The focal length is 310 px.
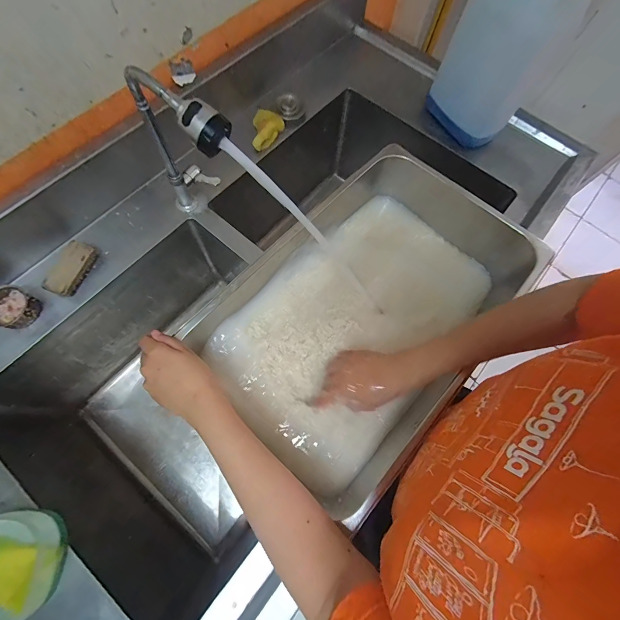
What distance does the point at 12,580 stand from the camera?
1.341ft

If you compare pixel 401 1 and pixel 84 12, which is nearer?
pixel 84 12

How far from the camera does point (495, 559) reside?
19.0 cm

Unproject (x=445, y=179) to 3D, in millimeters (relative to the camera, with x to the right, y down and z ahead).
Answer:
(225, -216, 514)

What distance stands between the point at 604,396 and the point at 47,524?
0.649 m

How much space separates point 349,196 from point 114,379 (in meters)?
0.775

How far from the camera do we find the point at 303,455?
0.431 meters

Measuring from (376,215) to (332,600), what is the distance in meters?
0.553

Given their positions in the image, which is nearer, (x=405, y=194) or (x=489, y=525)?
(x=489, y=525)

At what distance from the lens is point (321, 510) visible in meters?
0.321

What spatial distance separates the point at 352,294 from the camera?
0.530 metres

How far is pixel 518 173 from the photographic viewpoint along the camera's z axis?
0.709 meters

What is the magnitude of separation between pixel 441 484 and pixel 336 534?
4.98 inches

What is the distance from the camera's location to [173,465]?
0.765 m

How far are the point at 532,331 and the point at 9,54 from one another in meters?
0.754

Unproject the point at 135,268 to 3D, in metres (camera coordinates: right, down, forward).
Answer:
(-0.352, -0.084, 0.627)

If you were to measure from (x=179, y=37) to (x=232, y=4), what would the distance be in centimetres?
13.0

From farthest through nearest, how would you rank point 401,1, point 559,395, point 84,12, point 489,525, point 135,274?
1. point 401,1
2. point 135,274
3. point 84,12
4. point 559,395
5. point 489,525

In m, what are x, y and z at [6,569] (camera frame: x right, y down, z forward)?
(-0.405, 0.346, 0.414)

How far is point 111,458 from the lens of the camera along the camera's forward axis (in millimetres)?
703

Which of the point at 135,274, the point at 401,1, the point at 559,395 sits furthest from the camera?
the point at 401,1

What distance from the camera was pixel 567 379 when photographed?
0.762ft

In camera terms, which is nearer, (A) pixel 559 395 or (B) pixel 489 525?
(B) pixel 489 525
